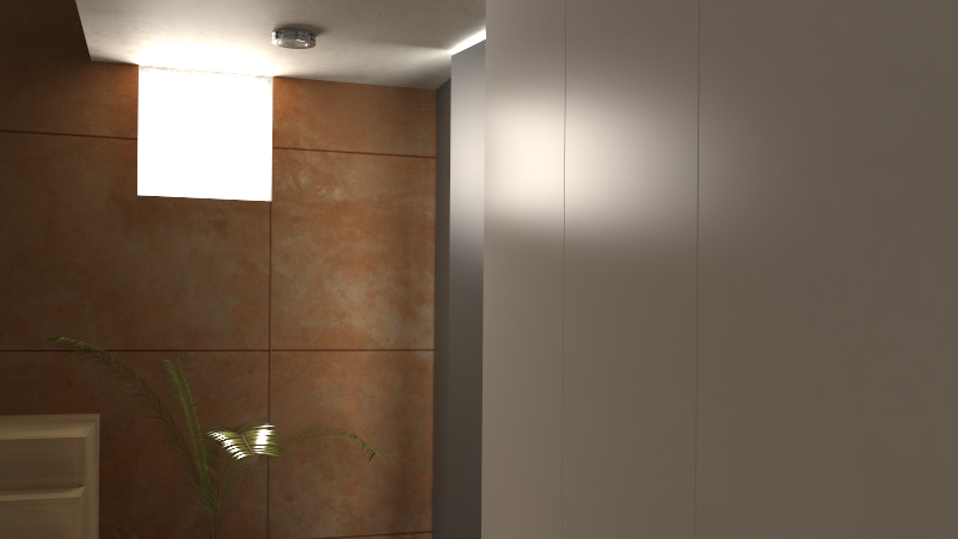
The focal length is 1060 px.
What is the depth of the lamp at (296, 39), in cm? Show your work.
Edges: (271, 36), (315, 40)
Real size ≈ 18.1 cm
Size in the image = sqrt((315 - 271)^2 + (40 - 36)^2) = 44 px
Depth = focal length * real size / size in the image = 1060 * 18.1 / 44 = 436.0 cm
